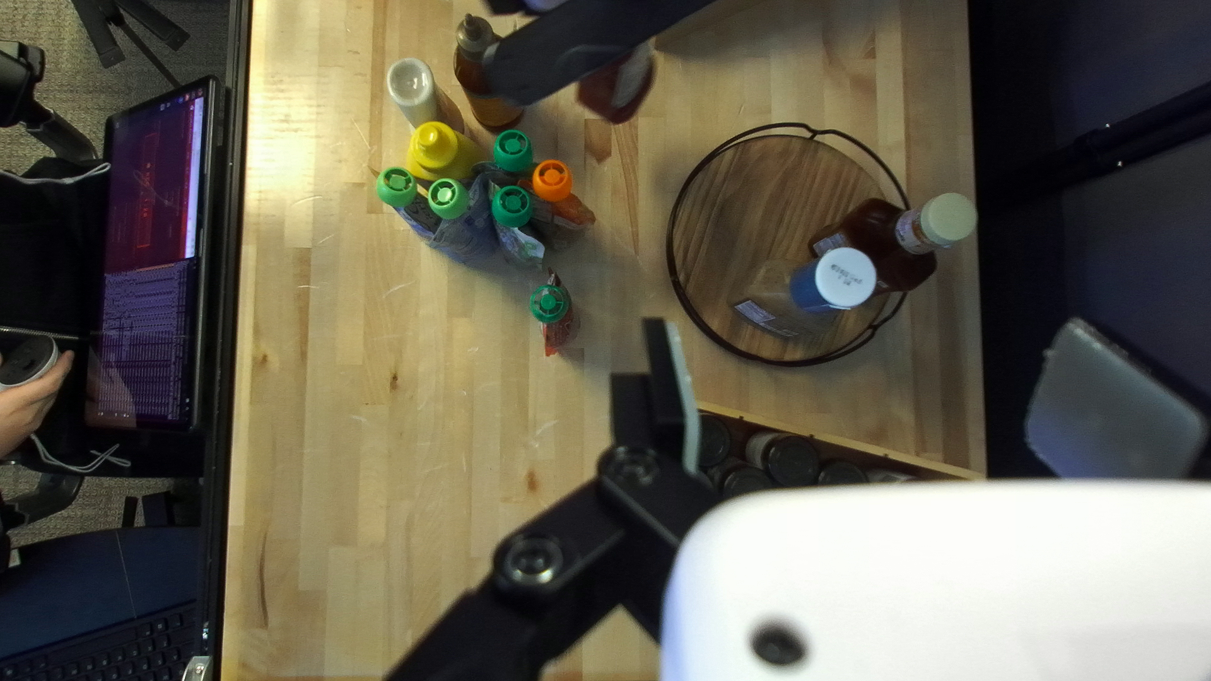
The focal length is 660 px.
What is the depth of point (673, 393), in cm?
13.2
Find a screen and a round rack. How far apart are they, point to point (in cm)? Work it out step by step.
Screen: at (149, 258), depth: about 71.0 cm
Round rack: at (769, 189), depth: about 66.9 cm
Offset across the image: about 65.8 cm
Depth offset = 71.0 - 66.9 = 4.1 cm
Straight-line distance = sqrt(offset across the image^2 + depth offset^2) = sqrt(65.8^2 + 4.1^2) = 65.9 cm
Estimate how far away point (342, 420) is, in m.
0.672
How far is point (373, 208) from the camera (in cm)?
68.9
